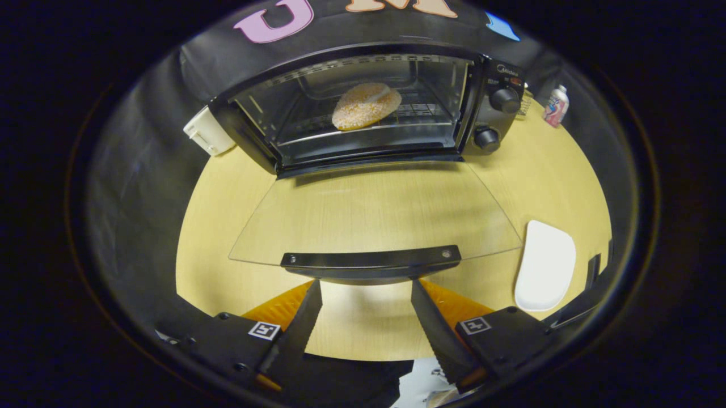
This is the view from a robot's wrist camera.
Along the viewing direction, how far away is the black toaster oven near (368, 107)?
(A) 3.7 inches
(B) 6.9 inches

(B)

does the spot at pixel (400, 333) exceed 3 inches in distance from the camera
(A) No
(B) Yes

(B)

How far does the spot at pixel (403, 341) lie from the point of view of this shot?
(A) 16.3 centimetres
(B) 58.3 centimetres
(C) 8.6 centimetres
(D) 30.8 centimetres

(A)

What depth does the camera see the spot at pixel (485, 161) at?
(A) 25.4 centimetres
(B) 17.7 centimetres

(A)

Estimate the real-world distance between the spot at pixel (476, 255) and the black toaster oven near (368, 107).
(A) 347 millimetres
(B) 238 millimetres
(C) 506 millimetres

(B)

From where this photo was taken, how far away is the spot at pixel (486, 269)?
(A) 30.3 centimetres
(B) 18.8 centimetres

(B)

